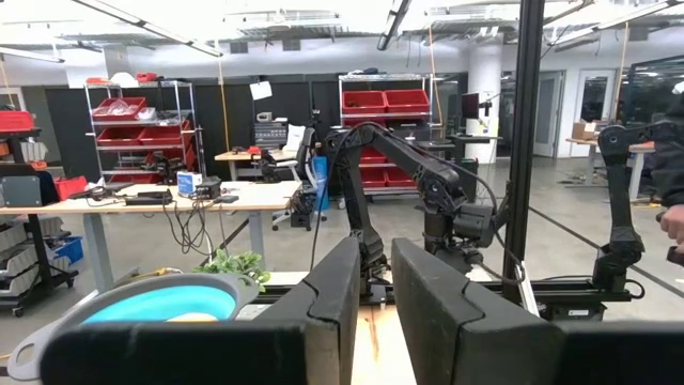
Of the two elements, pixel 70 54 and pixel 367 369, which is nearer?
pixel 367 369

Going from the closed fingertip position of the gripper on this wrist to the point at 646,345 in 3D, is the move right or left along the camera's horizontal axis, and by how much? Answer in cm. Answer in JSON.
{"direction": "right", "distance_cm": 2.1}

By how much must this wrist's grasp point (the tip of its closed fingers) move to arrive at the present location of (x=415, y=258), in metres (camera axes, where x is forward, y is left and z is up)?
(-0.021, -0.008, 0.003)

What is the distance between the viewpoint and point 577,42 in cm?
507.0

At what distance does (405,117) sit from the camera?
4597 millimetres

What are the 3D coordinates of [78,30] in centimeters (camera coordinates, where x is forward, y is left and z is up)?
(474.4, 369.2, 229.2)

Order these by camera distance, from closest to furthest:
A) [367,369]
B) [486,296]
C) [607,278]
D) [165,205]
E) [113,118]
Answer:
[486,296] < [367,369] < [607,278] < [165,205] < [113,118]

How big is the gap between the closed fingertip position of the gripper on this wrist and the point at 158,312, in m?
0.46

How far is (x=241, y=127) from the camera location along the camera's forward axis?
16.274 feet

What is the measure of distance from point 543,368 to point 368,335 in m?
0.73

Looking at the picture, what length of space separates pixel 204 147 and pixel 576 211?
4963mm

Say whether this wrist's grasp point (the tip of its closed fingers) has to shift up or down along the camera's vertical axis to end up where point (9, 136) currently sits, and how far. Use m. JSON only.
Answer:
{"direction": "up", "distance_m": 0.413}

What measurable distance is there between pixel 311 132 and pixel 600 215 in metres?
3.54

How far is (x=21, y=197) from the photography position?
2.08m

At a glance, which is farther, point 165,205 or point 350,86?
point 350,86

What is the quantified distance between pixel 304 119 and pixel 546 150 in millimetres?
3816

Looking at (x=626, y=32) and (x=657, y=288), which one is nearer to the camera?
(x=657, y=288)

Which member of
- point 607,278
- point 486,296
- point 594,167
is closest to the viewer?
point 486,296

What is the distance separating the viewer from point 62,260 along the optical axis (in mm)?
2766

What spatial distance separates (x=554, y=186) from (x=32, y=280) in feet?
20.15

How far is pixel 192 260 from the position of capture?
3.09 metres

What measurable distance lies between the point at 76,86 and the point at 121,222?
241.1 cm

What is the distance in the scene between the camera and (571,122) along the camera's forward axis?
5.29m

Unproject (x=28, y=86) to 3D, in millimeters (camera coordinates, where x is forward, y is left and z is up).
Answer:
(4852, 4483, 1554)

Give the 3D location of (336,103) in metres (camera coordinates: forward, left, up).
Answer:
(4.782, 0.122, 1.280)

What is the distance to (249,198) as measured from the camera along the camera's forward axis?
222.6 cm

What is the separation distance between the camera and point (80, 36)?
4855 millimetres
